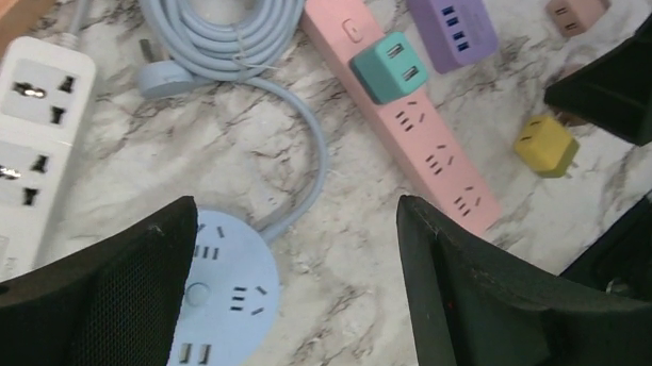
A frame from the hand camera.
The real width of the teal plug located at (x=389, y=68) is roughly 4.4 centimetres.
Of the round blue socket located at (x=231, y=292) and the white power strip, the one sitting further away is the round blue socket.
